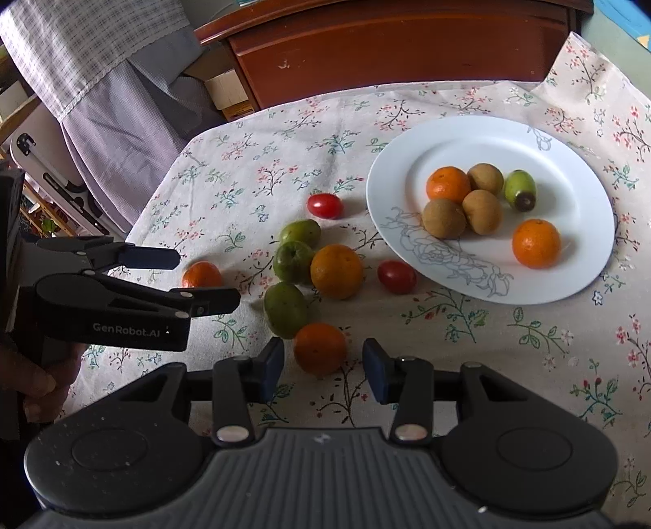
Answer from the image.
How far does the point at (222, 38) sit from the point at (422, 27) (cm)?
About 24.5 cm.

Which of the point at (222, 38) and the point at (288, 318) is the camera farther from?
That would be the point at (222, 38).

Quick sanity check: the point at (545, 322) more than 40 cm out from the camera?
No

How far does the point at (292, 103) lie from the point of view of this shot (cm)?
It's 37.1 cm away.

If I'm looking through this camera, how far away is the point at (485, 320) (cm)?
I'd estimate 16.0 cm.

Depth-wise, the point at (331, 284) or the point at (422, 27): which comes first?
Closer: the point at (331, 284)

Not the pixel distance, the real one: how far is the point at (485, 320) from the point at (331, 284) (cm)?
I get 9.6 cm.

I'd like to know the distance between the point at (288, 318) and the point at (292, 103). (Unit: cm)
Just about 32.6 cm.

